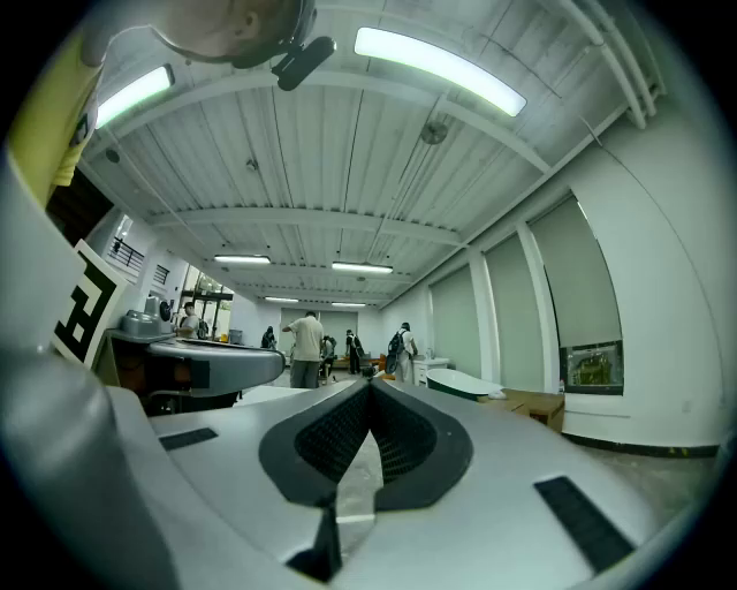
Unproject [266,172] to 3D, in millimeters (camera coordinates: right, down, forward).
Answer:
(-1175, -1389, 1566)

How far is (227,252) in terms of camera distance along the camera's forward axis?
3174 millimetres

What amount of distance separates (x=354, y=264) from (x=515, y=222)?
2641 mm

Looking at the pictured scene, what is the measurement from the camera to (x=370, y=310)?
576.8 centimetres

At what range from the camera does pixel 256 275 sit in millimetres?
4271

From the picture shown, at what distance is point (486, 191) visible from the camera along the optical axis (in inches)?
69.73

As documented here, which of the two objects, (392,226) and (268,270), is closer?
(392,226)

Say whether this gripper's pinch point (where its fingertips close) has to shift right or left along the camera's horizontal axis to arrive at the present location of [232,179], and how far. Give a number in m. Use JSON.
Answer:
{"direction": "left", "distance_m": 1.663}

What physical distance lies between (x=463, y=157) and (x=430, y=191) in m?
0.58

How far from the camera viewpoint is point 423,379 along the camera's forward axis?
2.98m

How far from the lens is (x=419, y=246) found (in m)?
3.13

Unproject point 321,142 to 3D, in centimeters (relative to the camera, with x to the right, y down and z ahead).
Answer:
(-45.8, -145.7, 131.9)

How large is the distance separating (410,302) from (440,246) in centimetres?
217.1

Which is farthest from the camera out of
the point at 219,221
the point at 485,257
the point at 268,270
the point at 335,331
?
the point at 335,331

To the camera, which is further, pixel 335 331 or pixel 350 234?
pixel 335 331

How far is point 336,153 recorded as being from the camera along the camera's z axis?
1456mm

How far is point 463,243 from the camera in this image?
2.63m

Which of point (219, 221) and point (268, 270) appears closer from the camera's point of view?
point (219, 221)

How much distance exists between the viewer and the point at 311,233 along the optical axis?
2752mm

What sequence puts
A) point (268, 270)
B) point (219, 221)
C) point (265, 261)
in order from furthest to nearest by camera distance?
point (268, 270), point (265, 261), point (219, 221)

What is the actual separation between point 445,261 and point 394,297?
224.2cm

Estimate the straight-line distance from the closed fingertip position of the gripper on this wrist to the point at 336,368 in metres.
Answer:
5.96

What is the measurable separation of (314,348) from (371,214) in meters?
2.12

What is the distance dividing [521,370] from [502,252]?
1669 millimetres

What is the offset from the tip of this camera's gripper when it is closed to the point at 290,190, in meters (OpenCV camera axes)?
(-0.982, -1.350, 1.774)

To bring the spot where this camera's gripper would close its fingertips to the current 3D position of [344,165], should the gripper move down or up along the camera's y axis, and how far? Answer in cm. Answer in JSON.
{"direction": "up", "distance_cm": 142.8}

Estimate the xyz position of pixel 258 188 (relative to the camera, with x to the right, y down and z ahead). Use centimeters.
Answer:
(-139.6, -132.8, 176.2)
